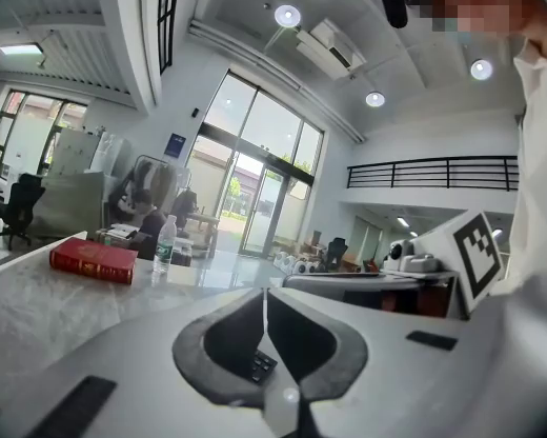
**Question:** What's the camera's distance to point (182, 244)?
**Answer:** Around 2.11m.

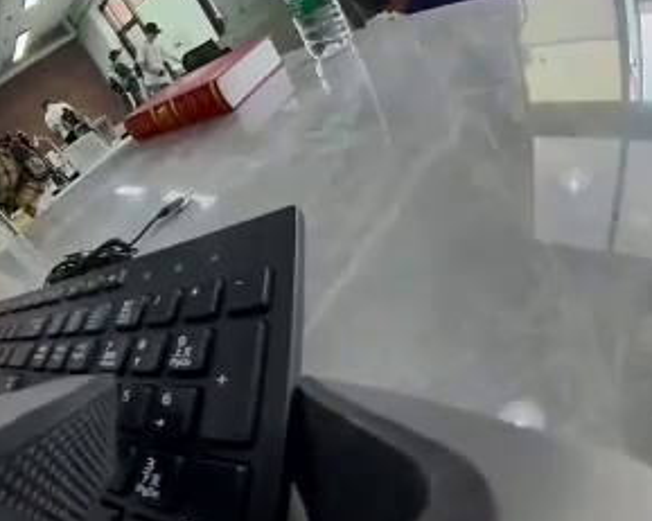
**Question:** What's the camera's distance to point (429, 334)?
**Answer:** Around 0.12m.

